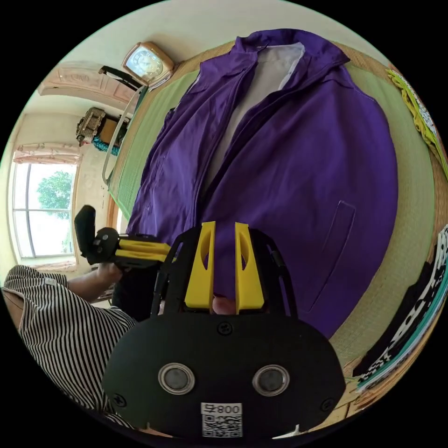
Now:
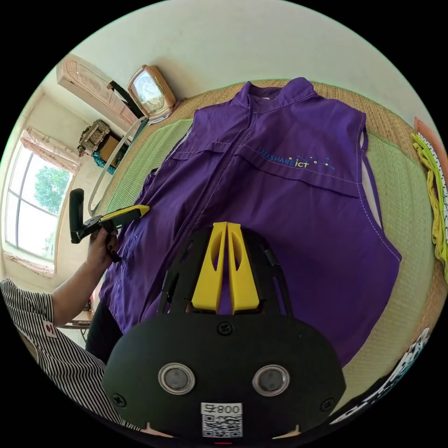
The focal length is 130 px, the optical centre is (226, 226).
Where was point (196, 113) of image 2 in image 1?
[201, 64]
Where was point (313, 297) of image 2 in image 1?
[326, 135]
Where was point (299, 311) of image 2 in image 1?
[320, 145]
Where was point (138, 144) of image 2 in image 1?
[144, 106]
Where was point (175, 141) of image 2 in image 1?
[188, 85]
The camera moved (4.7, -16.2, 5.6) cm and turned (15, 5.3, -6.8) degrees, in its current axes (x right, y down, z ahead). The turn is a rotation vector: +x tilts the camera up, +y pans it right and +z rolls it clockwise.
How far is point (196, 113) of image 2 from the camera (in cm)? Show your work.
In image 1: (201, 64)
Lens distortion: too large to triangulate
Estimated depth ≈ 30.5 cm
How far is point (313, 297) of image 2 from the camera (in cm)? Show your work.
In image 1: (326, 135)
Lens distortion: too large to triangulate
Estimated depth ≈ 11.9 cm
